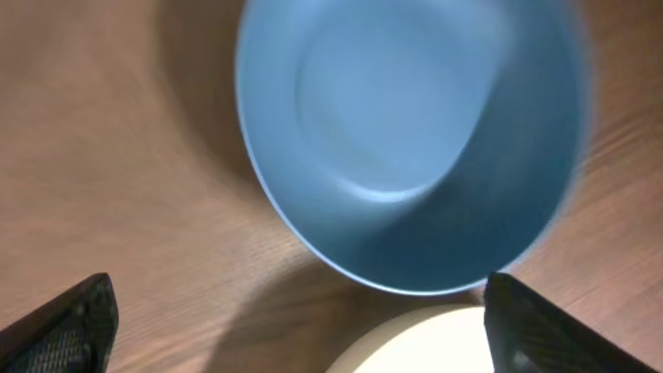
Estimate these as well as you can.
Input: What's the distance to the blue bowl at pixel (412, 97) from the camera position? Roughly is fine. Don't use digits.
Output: twenty-seven centimetres
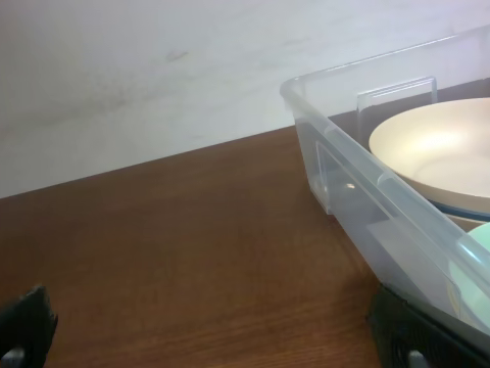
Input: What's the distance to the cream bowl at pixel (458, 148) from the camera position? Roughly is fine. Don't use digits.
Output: thirty-seven centimetres
